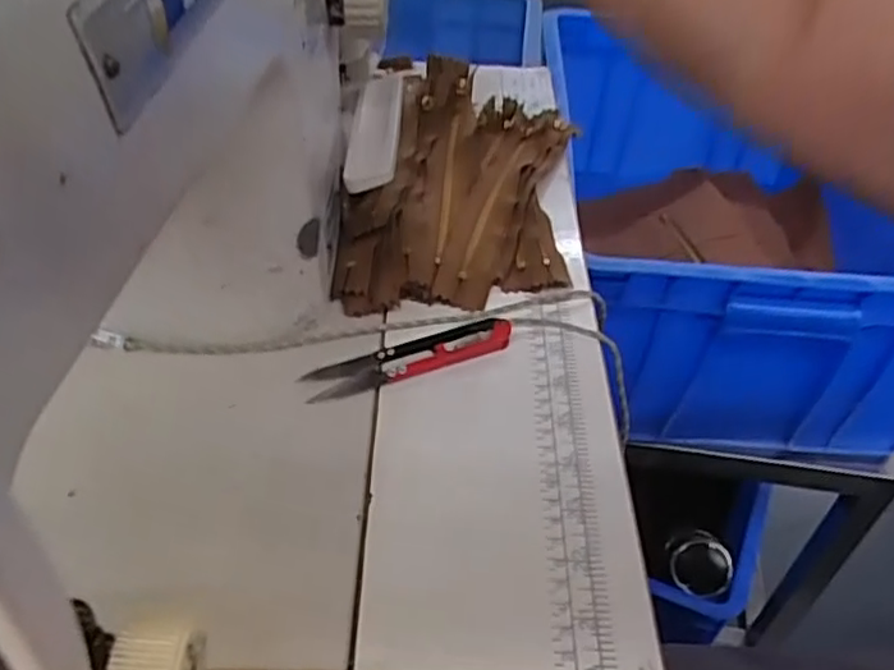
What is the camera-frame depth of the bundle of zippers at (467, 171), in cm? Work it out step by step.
Edges: (453, 59), (453, 307)
Actual size across the view ≈ 15.1 cm
Size in the image = 307 − 59 = 248 px
Focal length ≈ 770 px
Depth = focal length × actual size / size in the image = 770 × 15.1 / 248 = 46.9 cm
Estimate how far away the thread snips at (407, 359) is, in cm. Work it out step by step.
Edges: (309, 399), (510, 336)
Actual size across the view ≈ 10.2 cm
Size in the image = √((510 − 309)² + (399 − 336)²) = 211 px
Depth = focal length × actual size / size in the image = 770 × 10.2 / 211 = 37.2 cm
